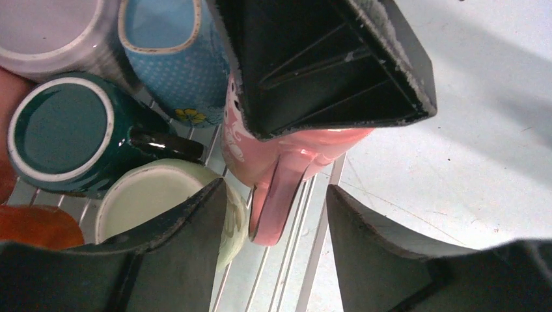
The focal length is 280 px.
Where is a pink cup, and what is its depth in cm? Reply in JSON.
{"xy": [271, 165], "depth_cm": 14.7}
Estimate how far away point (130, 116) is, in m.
0.187
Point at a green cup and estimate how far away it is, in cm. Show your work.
Location: (86, 133)
Opposite edges: (72, 194), (133, 99)
Size in pixels = sqrt((133 - 72)^2 + (194 - 99)^2) = 113 px
Physical size: about 7.3 cm
Depth = focal length * physical size / size in pixels = 280 * 7.3 / 113 = 18.1 cm
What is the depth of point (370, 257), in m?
0.077
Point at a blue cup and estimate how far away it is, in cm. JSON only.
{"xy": [169, 38], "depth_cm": 16.7}
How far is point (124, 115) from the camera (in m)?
0.183
